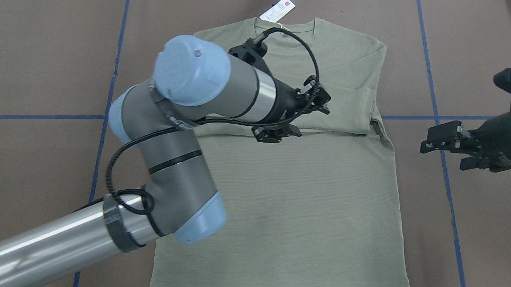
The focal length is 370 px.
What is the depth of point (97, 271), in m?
0.766
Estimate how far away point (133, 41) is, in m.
0.973
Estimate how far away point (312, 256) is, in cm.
78.5
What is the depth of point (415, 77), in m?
0.940
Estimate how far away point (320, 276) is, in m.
0.767
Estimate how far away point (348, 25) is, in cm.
99.9
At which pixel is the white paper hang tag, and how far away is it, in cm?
(281, 7), 101.7 cm
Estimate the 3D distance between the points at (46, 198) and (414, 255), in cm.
81.2
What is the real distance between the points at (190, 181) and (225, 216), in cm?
7.0
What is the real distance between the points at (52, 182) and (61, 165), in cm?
4.3
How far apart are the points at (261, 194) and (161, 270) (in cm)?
26.3
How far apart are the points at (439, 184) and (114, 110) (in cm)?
69.3
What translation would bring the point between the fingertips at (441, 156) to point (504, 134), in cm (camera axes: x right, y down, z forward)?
1.9, -2.9, -15.9
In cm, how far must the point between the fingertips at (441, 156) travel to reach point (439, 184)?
19.2
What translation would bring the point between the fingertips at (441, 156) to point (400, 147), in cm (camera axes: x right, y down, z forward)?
-1.2, -2.5, 20.1
